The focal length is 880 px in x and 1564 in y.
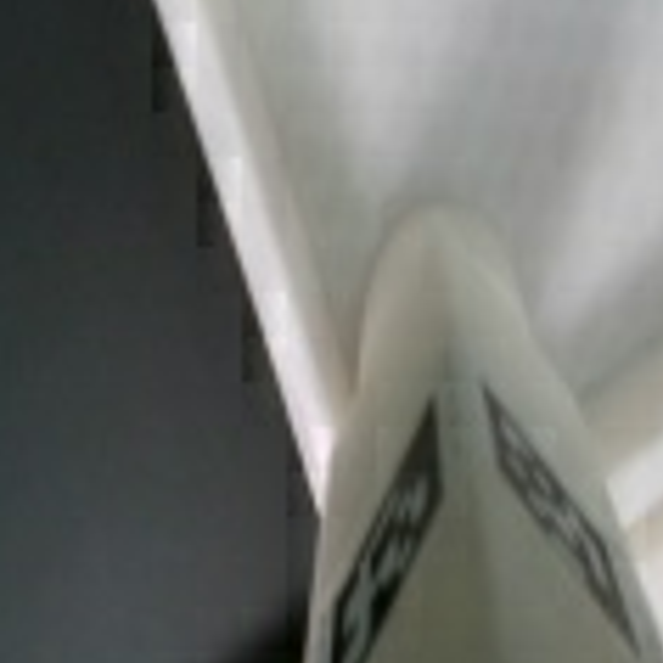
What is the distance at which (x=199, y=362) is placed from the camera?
0.186 metres

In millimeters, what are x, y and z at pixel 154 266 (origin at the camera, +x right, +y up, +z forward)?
(-35, 7, 183)

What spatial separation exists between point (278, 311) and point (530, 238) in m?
0.054

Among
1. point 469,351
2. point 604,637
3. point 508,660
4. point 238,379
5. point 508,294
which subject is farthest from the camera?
point 238,379

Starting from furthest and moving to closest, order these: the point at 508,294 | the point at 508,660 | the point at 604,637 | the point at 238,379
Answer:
the point at 238,379 > the point at 508,294 > the point at 604,637 > the point at 508,660

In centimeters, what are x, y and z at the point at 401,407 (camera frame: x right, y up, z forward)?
(0.9, -0.5, 11.1)

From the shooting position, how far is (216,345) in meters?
0.185

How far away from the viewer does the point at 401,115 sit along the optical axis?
17.4 cm

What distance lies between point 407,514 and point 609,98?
9.7 cm

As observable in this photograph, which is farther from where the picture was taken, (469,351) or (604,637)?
(469,351)

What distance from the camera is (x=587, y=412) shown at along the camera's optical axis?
17.6cm

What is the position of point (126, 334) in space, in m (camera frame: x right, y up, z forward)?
(-0.041, 0.000, 0.186)

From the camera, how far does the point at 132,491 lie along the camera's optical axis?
7.54 inches

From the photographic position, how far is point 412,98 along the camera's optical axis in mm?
173

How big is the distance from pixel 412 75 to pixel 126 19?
2.15 inches

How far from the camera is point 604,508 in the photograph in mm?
114

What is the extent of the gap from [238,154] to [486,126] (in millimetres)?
51

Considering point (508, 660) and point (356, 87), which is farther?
point (356, 87)

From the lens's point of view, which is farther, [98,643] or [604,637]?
[98,643]

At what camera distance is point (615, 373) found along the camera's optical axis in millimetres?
178

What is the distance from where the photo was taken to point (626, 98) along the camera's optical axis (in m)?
0.170

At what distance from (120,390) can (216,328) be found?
0.069ft

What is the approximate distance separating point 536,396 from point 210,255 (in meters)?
0.080
